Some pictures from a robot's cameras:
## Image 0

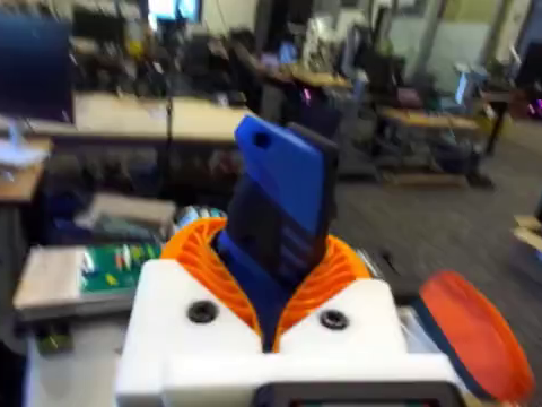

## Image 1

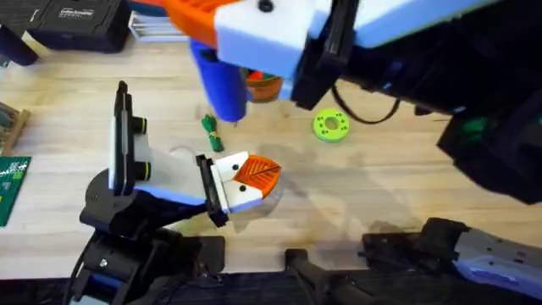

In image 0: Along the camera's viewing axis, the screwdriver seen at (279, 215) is 15 centimetres out.
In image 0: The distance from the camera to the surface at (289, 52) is 483 centimetres.
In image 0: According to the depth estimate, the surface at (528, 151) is 589 centimetres from the camera.
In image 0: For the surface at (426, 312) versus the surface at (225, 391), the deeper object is the surface at (426, 312).
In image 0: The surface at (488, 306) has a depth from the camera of 65 centimetres.
